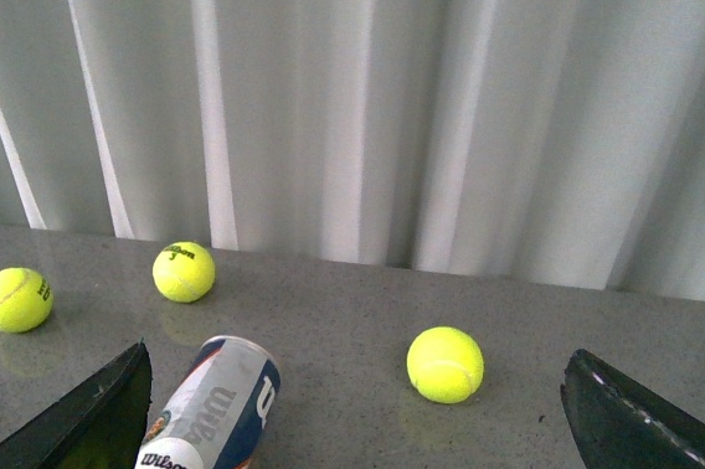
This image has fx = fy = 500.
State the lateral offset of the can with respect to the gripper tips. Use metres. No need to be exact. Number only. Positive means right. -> -0.08
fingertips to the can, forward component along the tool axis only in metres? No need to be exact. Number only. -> 0.13
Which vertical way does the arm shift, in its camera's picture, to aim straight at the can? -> down
